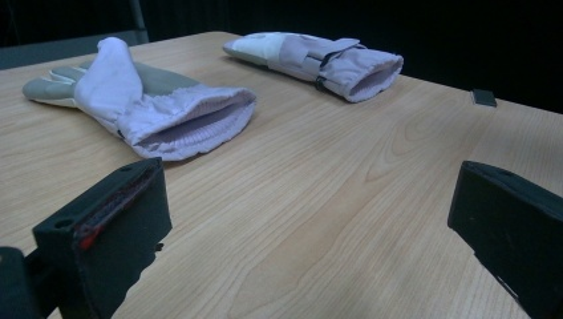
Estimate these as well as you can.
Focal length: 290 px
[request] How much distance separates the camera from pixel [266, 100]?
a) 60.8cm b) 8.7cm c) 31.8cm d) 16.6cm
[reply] c) 31.8cm
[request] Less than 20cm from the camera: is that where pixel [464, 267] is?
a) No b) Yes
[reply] b) Yes
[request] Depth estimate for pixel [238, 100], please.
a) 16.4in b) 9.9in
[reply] b) 9.9in
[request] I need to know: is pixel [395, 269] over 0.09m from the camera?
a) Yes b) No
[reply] a) Yes
